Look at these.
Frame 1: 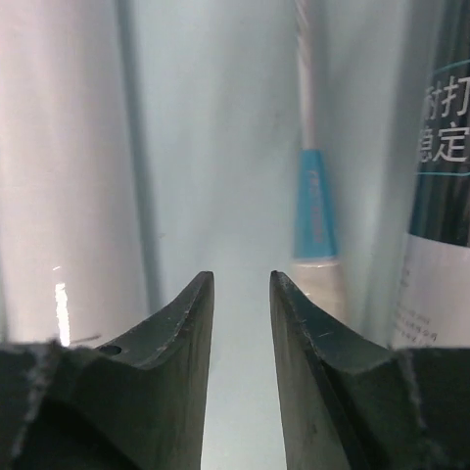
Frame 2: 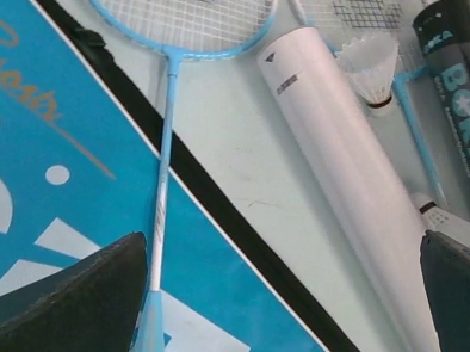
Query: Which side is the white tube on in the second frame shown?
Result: right
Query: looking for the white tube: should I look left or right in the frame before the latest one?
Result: left
